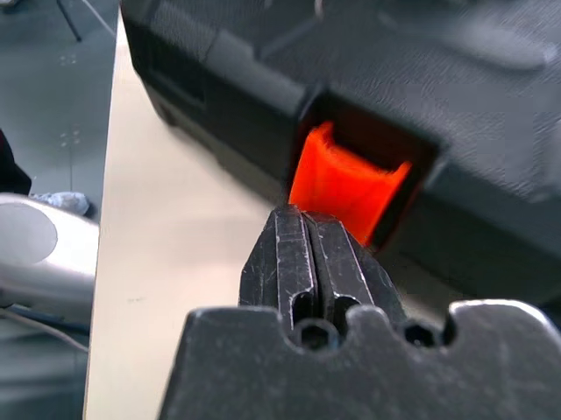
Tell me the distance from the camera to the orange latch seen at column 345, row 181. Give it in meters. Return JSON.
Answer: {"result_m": 0.103}
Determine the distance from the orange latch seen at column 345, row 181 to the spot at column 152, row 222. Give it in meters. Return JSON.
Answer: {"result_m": 0.102}
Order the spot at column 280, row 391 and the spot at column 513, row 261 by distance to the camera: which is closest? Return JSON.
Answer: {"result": "spot at column 280, row 391"}
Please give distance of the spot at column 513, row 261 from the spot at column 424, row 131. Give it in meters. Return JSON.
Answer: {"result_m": 0.042}
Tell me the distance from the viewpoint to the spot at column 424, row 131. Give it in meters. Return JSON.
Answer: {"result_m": 0.095}
